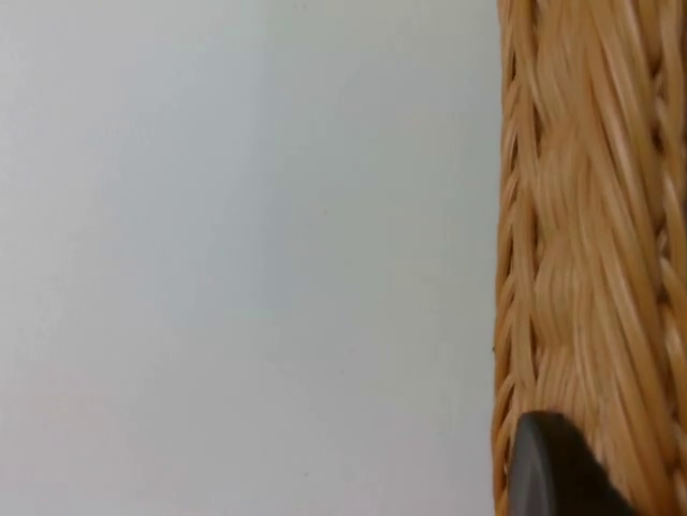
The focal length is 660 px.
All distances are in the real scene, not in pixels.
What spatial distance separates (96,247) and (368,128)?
0.086 metres

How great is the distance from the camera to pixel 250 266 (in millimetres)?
187

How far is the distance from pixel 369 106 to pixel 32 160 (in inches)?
3.80

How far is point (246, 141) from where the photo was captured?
19.2cm

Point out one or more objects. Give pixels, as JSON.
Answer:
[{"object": "wicker weave", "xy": [580, 269]}]

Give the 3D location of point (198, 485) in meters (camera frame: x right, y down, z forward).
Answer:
(-0.040, 0.057, 0.176)

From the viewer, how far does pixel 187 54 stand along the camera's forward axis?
191 mm

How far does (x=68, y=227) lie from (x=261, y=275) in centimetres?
5.3

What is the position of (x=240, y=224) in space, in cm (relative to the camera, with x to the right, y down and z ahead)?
(-3.1, -1.3, 18.8)

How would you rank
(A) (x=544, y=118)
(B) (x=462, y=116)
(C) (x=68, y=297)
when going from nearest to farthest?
(A) (x=544, y=118) → (C) (x=68, y=297) → (B) (x=462, y=116)

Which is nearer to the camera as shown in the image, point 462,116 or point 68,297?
point 68,297

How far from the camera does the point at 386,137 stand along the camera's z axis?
203 millimetres

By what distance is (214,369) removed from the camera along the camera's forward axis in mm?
181

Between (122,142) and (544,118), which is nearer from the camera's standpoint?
(544,118)

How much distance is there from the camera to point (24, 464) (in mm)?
167

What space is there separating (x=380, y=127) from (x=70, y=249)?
0.315 feet

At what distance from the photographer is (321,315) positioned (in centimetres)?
19.0

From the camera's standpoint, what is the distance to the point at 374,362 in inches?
7.56
